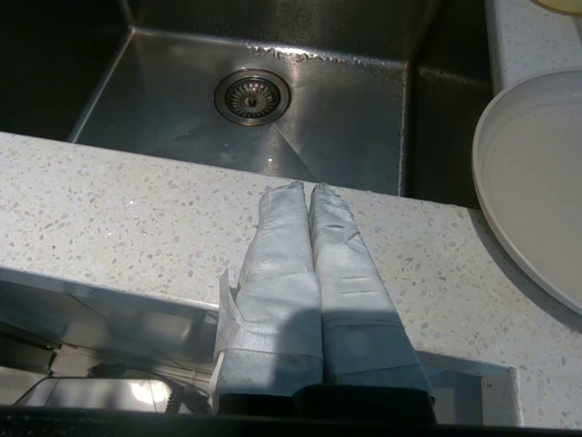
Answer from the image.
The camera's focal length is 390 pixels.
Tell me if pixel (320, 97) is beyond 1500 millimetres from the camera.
no
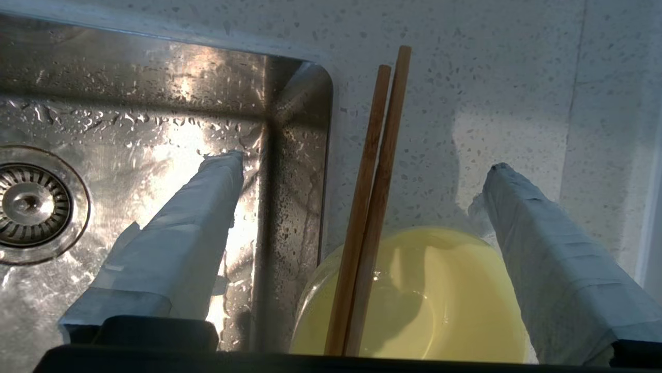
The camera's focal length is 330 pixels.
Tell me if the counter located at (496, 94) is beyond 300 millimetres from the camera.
no
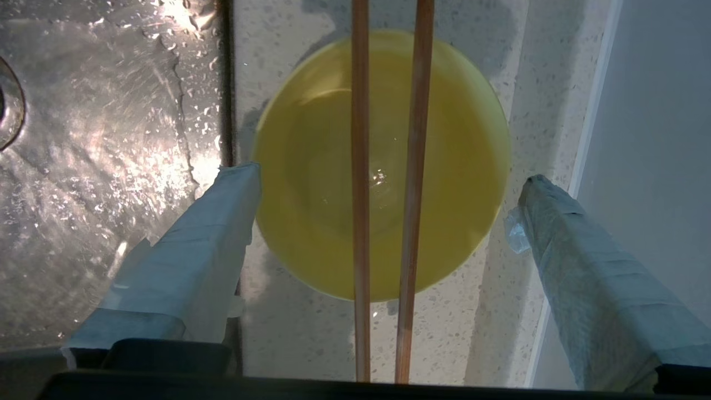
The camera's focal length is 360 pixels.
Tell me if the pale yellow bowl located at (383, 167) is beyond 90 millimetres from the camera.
yes
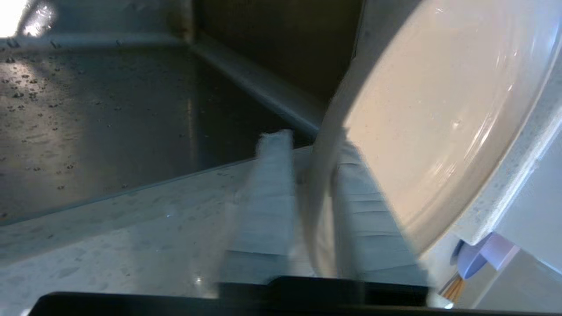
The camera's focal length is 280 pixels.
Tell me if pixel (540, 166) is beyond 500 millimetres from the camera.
no
